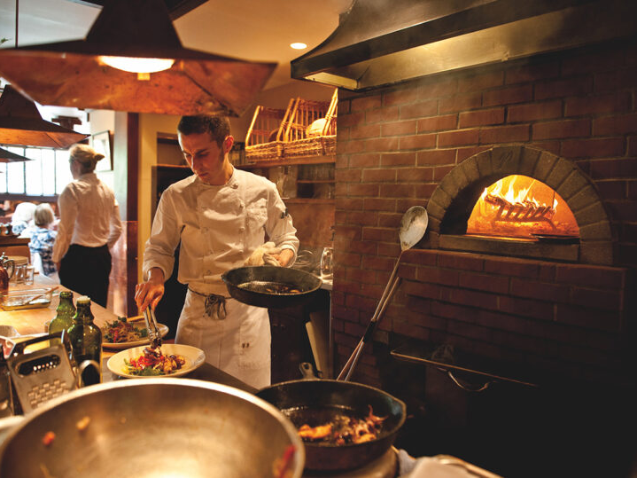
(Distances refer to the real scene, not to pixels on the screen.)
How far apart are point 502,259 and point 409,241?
51 cm

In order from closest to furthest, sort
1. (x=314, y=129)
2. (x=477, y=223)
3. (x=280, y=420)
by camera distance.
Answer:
(x=280, y=420), (x=477, y=223), (x=314, y=129)

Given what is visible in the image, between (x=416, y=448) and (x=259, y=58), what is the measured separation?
3726 millimetres

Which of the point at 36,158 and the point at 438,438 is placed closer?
the point at 438,438

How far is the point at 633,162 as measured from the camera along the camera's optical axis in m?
1.80

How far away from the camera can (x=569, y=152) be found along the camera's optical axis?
1.96m

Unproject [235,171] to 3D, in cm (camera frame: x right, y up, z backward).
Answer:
(-47, 38, -257)

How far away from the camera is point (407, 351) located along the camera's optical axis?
2.33 metres

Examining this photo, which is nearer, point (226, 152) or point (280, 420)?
point (280, 420)

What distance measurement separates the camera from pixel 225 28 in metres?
3.80

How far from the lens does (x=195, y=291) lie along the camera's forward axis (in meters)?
2.40

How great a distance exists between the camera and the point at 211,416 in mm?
856

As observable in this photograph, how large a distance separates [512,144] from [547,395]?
113cm

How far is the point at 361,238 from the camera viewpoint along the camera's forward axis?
109 inches

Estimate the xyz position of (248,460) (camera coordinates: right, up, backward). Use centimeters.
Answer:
(-12, -39, -80)

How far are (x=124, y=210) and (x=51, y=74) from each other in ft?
17.0

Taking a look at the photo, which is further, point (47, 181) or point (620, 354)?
point (47, 181)

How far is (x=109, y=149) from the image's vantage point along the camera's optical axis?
235 inches

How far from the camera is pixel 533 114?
6.73 feet

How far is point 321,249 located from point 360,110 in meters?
2.25

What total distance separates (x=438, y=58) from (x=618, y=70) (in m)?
0.81

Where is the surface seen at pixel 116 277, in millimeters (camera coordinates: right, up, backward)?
(-2655, -501, -5971)

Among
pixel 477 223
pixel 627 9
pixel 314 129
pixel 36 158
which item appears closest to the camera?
pixel 627 9
